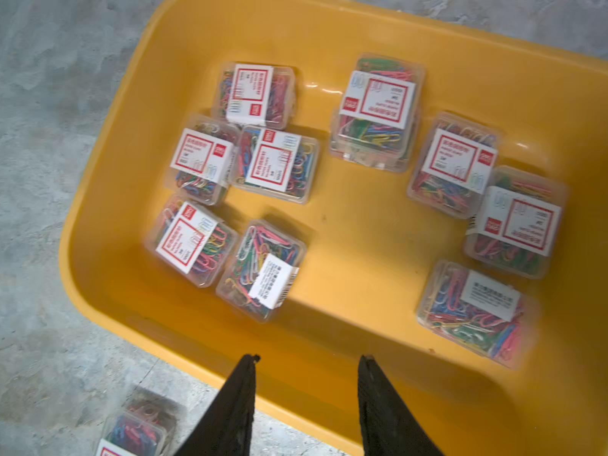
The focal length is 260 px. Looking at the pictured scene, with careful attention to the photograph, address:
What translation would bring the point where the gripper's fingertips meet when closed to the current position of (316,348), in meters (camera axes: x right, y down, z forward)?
(0.011, 0.047, 0.128)

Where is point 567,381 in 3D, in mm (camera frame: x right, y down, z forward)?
(176, 96, 173)

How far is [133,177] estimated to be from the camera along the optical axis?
22.2 cm

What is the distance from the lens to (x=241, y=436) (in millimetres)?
79

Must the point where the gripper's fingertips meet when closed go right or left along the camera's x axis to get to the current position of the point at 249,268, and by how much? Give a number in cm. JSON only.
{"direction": "left", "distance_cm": 4.7}

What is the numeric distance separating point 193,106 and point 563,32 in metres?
0.349

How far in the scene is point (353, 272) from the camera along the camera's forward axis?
227 millimetres

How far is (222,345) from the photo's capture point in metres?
0.189

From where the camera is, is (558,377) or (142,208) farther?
(142,208)

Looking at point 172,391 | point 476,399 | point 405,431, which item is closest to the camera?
point 405,431

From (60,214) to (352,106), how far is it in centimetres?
30.3

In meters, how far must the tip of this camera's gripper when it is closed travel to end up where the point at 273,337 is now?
0.133

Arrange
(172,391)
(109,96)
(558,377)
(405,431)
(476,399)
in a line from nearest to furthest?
1. (405,431)
2. (558,377)
3. (476,399)
4. (172,391)
5. (109,96)

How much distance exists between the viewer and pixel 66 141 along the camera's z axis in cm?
26.8

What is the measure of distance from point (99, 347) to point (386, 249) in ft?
0.922

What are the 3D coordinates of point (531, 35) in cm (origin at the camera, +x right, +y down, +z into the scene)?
(20.7, -16.3, 23.3)

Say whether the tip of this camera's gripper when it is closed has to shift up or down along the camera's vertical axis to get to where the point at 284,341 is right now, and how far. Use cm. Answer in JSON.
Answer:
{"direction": "down", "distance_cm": 4.1}

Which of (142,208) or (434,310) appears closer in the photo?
(434,310)

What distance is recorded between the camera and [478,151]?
0.667 ft

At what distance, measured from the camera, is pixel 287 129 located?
24.5 centimetres

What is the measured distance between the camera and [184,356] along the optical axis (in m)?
0.166

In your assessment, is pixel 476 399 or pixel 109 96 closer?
pixel 476 399

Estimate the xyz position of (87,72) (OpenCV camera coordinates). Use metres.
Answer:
(-0.236, -0.157, 0.275)

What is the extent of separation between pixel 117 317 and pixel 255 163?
0.482ft

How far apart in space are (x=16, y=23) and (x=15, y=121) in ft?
0.372

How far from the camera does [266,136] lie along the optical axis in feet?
0.728

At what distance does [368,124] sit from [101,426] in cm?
33.7
